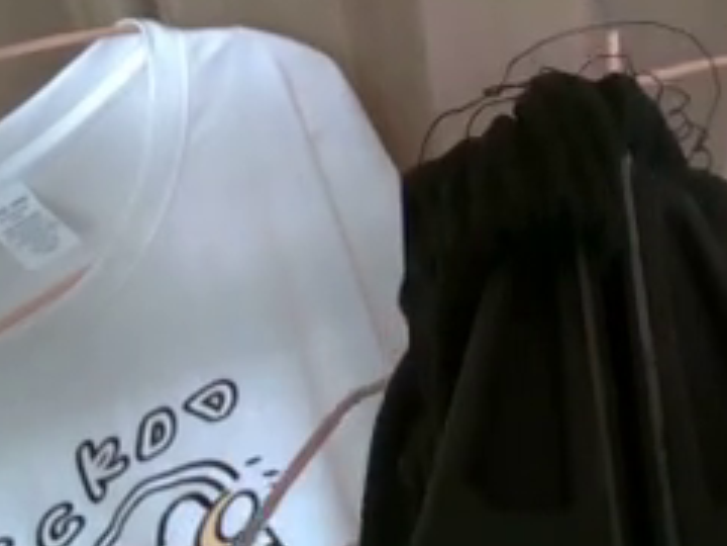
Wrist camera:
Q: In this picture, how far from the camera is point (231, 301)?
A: roughly 23.5 in
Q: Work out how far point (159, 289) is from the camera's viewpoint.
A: roughly 22.1 in
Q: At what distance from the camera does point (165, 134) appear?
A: roughly 20.5 in
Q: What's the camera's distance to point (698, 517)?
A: roughly 3.0 in
